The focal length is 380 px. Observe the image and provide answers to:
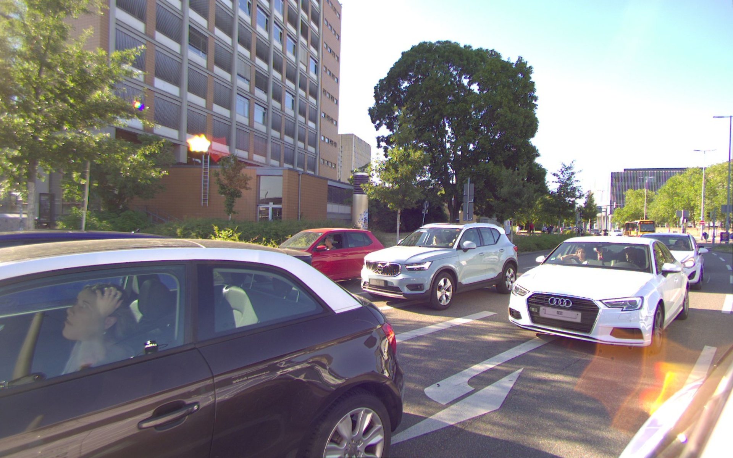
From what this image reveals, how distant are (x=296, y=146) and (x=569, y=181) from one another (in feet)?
112

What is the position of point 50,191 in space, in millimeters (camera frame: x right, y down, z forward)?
(-23166, -2379, 28250)

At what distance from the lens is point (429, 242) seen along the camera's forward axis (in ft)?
25.7

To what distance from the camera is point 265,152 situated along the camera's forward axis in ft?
150

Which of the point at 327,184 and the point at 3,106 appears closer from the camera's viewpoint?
the point at 3,106

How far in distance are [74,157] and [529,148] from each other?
3464 cm

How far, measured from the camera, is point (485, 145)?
32561 millimetres

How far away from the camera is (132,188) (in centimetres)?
2398

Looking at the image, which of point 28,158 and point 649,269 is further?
point 28,158

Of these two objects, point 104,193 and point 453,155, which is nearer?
point 104,193

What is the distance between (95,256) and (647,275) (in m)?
5.82

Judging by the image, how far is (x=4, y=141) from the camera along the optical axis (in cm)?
706

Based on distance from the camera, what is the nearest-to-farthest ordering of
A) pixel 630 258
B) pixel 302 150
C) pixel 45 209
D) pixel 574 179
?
pixel 630 258, pixel 45 209, pixel 574 179, pixel 302 150

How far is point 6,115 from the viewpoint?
810 cm

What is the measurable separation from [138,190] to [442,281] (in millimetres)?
24868

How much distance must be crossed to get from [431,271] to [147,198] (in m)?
29.3

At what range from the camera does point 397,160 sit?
15.1m

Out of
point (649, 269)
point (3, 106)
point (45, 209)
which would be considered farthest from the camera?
point (45, 209)

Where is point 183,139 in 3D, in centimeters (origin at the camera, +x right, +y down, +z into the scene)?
(-1557, -719, 3314)

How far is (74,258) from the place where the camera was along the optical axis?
1463 millimetres

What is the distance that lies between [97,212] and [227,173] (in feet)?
32.8

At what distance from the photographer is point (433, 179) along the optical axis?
35.5m

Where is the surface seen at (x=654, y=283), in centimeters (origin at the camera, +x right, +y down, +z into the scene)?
(364, 70, 471)
